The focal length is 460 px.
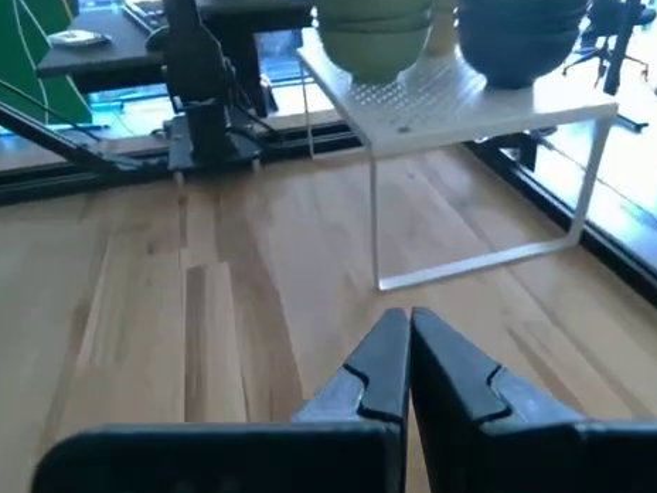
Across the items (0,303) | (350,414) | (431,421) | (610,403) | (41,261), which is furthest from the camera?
(41,261)

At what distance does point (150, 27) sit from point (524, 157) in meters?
0.961

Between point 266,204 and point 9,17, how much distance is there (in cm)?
288.9

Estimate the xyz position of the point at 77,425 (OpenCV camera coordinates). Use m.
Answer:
(-0.183, 0.131, 0.351)

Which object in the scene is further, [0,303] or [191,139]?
[191,139]

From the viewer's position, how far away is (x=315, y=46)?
592 millimetres

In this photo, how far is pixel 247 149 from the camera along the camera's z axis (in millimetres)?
662

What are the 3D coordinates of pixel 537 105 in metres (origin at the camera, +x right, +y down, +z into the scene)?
(0.182, -0.123, 0.385)

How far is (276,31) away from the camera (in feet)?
3.434

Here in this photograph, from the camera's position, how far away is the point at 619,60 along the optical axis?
2.750 meters

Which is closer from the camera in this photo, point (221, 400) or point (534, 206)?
point (221, 400)

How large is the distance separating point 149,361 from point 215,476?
0.393m

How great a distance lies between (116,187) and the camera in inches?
25.89

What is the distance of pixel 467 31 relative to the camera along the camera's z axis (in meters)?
0.398

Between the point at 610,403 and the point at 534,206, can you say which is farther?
the point at 534,206

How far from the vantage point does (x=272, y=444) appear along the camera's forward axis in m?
0.035

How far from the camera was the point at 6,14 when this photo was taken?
263.7 centimetres

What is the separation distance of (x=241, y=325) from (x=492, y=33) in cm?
33.4

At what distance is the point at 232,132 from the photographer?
0.663 m

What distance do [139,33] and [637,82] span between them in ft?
11.549

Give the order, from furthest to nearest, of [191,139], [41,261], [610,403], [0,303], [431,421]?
1. [191,139]
2. [41,261]
3. [0,303]
4. [610,403]
5. [431,421]

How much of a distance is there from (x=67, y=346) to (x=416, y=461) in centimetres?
31.4

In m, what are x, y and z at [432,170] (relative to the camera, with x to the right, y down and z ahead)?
(0.146, -0.106, 0.631)
